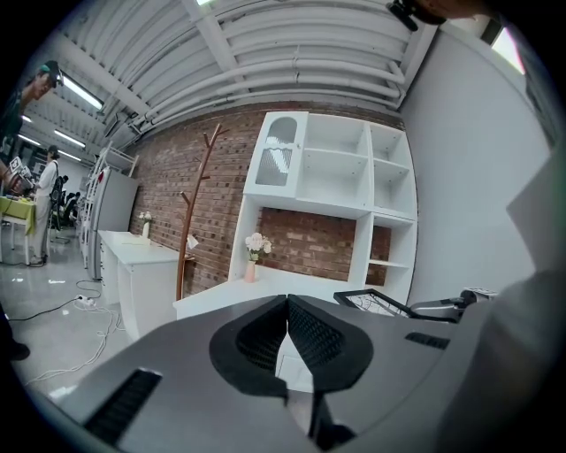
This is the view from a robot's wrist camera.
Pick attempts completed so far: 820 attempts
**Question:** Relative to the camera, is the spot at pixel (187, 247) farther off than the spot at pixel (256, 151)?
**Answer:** yep

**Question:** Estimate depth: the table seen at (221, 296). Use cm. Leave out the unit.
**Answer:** 51.4

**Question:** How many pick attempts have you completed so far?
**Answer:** I have completed 820 pick attempts so far.

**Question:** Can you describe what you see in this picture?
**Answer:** Your black gripper is in front of a white desk and shelving unit against a brick wall, with a vase of flowers, a wooden coat stand and people working off to the left.

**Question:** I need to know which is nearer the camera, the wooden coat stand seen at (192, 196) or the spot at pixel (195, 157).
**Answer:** wooden coat stand seen at (192, 196)

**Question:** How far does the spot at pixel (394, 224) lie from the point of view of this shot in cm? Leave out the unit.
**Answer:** 65.4

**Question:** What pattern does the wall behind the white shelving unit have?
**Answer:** Brown brickwork

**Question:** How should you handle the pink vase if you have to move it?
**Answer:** Grip it gently and keep it upright

